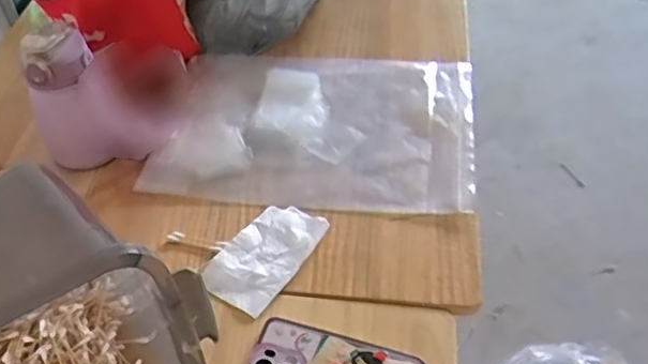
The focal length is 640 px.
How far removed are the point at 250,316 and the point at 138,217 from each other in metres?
0.219

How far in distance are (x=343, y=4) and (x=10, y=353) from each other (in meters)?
0.817

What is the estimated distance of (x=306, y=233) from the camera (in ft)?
2.386

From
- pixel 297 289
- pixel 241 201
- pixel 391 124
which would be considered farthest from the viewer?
pixel 391 124

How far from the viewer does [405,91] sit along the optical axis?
923 millimetres

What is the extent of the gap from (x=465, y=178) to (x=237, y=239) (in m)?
0.284

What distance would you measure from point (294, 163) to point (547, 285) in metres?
0.763

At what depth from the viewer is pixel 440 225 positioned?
75.9 cm

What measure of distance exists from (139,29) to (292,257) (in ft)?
1.404

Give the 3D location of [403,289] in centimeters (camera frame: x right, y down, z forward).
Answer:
(8.2, 11.7, 69.5)

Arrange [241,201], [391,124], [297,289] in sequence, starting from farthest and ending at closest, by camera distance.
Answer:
[391,124]
[241,201]
[297,289]

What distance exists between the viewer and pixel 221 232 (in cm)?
74.5

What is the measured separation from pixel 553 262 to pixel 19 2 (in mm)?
1158

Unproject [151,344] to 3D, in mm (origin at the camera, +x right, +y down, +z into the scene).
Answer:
(-171, 160, 598)

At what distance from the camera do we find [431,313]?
2.213 ft

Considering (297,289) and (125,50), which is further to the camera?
(125,50)

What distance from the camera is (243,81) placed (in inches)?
36.73

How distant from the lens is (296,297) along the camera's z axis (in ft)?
2.245

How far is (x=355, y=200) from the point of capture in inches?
30.95

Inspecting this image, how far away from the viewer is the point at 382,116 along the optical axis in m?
0.892

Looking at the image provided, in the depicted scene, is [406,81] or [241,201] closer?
[241,201]

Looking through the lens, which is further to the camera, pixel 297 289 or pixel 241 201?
pixel 241 201

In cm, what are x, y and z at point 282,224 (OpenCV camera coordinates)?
(-5.1, 5.1, 74.9)
